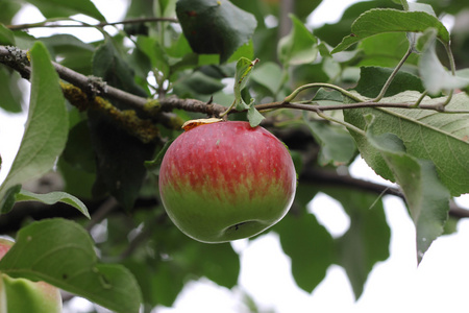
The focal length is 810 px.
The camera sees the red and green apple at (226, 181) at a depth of 427 mm.
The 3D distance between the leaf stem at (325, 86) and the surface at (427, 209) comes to 101 mm.
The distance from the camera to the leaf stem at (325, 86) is 451 mm.
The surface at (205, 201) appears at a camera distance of 429 mm.
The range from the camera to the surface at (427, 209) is 384 mm.
